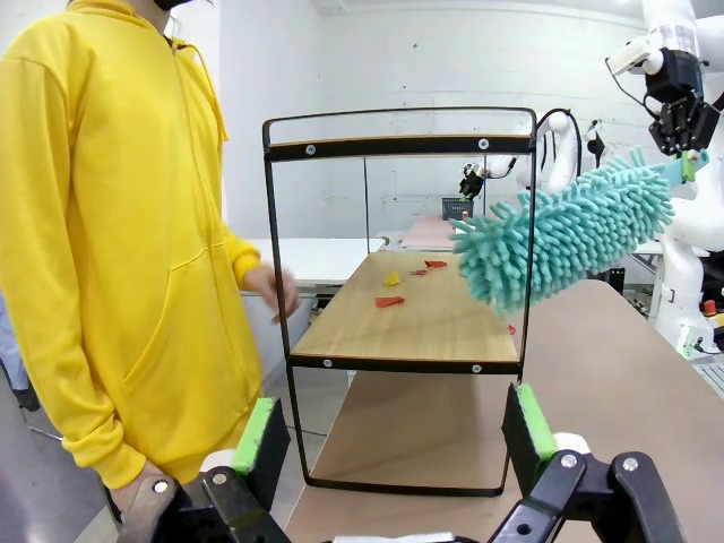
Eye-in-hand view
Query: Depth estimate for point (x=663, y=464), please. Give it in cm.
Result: about 35.5 cm
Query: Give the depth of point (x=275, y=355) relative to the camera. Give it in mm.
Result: about 2240 mm
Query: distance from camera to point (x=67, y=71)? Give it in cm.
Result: about 31.0 cm
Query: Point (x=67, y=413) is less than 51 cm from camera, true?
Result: yes
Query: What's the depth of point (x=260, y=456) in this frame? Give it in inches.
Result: about 4.3 in
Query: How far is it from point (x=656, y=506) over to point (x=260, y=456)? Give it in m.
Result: about 0.108 m
